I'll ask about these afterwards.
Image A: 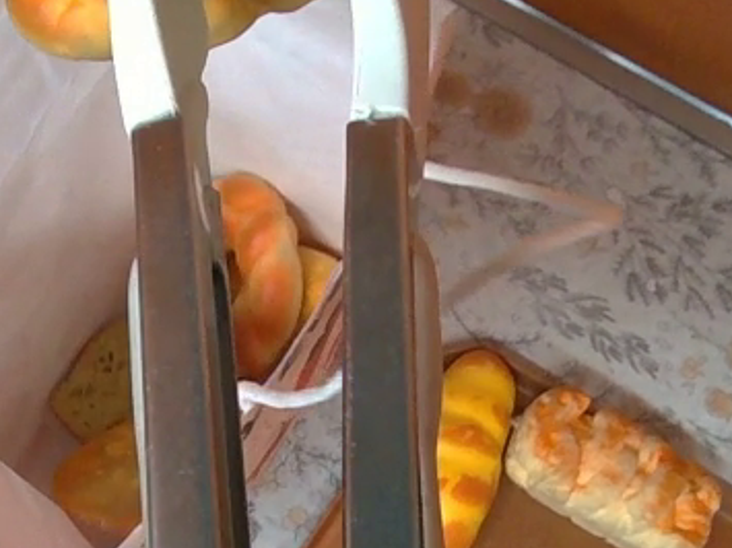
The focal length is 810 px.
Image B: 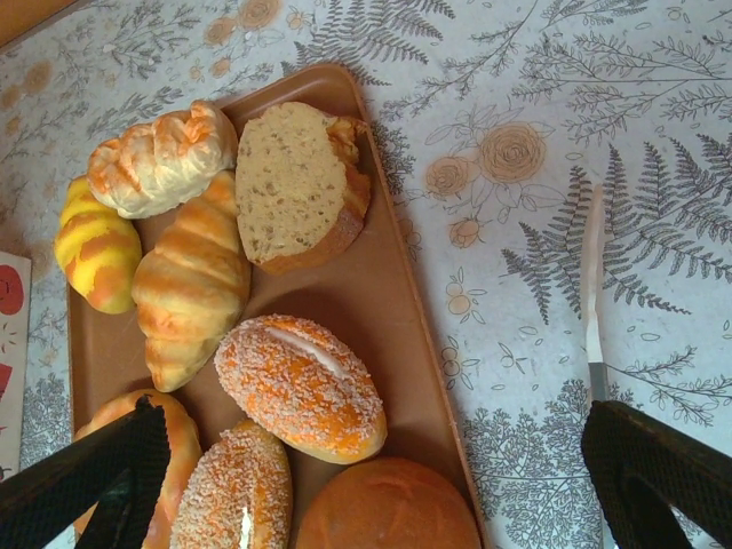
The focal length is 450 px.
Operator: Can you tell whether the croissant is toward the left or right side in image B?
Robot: left
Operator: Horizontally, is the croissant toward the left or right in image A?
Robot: right
